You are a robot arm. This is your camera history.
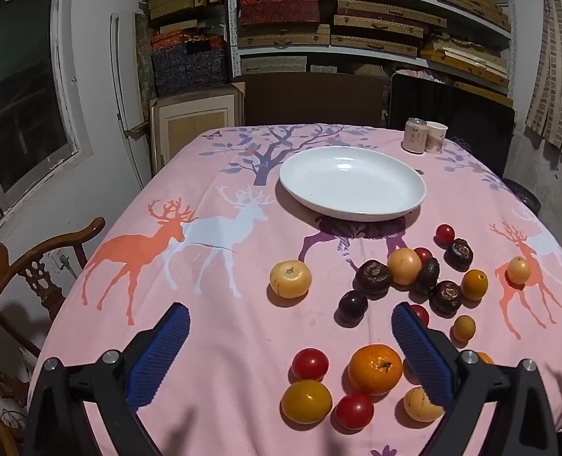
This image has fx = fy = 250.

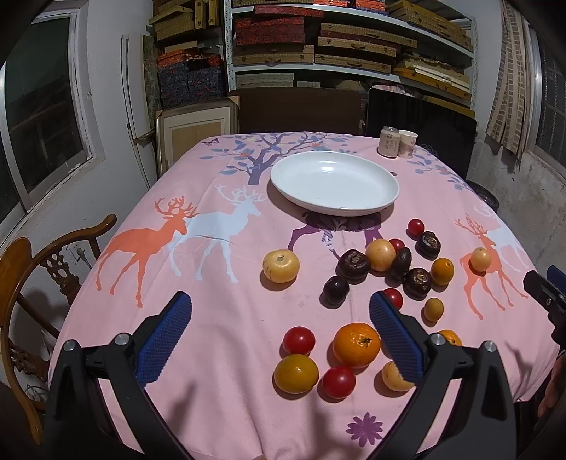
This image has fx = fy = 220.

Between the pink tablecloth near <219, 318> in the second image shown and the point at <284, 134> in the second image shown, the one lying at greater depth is the point at <284, 134> in the second image shown.
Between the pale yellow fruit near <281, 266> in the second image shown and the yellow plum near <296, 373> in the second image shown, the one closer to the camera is the yellow plum.
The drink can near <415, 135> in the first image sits 558 millimeters from the camera.
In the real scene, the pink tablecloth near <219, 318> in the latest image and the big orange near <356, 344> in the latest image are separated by 143 millimeters, point to point.
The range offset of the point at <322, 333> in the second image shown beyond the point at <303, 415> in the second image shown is 70 millimeters.
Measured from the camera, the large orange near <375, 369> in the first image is 157 millimeters away.
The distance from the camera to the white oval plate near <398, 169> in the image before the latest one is 446 millimeters.
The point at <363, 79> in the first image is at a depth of 1214 millimeters.
